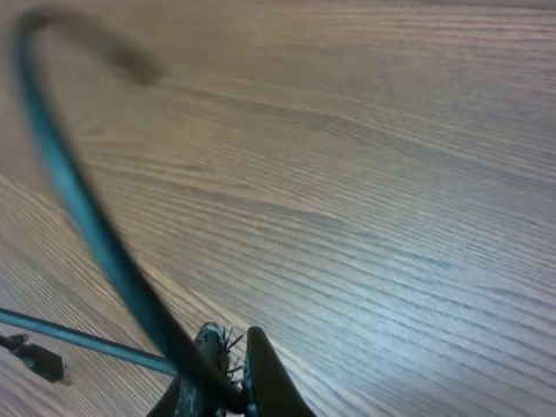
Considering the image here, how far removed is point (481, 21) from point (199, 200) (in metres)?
0.330

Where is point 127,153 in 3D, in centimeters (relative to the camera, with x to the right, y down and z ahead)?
(-19.1, -7.0, 46.1)

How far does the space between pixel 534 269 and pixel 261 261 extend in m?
0.213

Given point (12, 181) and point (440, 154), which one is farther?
point (12, 181)

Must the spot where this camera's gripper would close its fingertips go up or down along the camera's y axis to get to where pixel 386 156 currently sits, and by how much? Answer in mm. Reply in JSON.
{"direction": "up", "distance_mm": 82}

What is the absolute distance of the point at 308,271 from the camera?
34.0 centimetres

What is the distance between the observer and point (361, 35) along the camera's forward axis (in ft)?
1.367

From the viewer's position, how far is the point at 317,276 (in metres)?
0.335

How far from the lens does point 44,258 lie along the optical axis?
44.1 cm

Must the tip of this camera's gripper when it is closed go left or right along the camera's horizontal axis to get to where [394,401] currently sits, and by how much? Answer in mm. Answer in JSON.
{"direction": "right", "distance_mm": 94}

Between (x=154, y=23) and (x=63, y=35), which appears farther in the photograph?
(x=63, y=35)

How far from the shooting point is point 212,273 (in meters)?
0.366

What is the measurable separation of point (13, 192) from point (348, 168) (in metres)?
0.471

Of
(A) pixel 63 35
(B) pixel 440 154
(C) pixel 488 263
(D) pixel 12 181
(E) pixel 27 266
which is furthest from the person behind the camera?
(A) pixel 63 35

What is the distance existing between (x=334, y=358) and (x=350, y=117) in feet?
0.744

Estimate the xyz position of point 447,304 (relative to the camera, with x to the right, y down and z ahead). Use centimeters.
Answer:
(12.8, 7.3, 29.9)

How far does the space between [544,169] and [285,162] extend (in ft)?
0.707

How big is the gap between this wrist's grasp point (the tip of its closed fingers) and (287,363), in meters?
0.242

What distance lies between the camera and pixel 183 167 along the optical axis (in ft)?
1.396

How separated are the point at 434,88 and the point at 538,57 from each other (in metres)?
0.084

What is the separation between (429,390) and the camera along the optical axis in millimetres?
282

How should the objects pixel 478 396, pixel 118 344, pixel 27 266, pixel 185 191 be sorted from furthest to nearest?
pixel 27 266 > pixel 185 191 > pixel 118 344 > pixel 478 396

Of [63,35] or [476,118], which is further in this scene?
[63,35]

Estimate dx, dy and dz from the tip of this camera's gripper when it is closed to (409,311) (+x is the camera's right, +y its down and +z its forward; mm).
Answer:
(111, 46, 210)

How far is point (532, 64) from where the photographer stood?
13.72 inches

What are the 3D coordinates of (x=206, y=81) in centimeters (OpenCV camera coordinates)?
(-9.0, -15.9, 46.4)

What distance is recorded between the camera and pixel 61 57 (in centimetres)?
59.0
